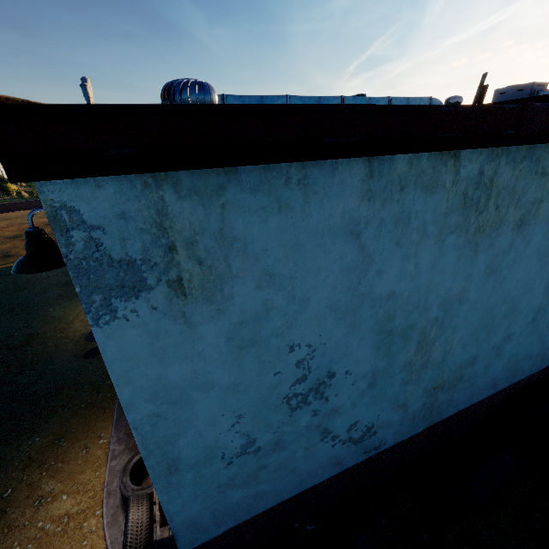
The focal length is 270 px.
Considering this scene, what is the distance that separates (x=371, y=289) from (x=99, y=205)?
1.83 meters

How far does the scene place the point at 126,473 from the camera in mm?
3504

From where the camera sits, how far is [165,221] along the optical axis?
4.54 feet

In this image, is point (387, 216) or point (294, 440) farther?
point (294, 440)

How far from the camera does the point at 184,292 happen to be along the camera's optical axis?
156 cm

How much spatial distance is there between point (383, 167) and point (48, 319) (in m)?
10.1

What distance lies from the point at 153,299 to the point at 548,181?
3.43m

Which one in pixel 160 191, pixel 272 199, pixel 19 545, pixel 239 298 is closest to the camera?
pixel 160 191

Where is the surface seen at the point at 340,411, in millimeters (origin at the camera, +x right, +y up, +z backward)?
(614, -1281, -2570)

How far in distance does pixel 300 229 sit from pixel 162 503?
2.34 metres

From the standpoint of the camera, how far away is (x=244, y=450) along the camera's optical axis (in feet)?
7.41

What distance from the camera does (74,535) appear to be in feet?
10.9

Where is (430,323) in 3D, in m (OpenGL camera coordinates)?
(1.48, -0.47, -2.60)

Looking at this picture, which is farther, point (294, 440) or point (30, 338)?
point (30, 338)

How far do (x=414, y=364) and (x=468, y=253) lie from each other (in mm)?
1178

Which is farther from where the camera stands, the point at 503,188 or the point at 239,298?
the point at 503,188

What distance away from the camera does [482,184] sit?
216cm

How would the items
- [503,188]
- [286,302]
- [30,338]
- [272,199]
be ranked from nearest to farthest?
[272,199]
[286,302]
[503,188]
[30,338]

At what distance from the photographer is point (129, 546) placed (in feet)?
8.86

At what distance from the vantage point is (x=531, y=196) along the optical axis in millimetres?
2469

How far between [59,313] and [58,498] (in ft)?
20.9

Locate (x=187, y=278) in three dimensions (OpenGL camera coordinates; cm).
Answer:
(-49, -2, -154)

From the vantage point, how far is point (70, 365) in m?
6.18
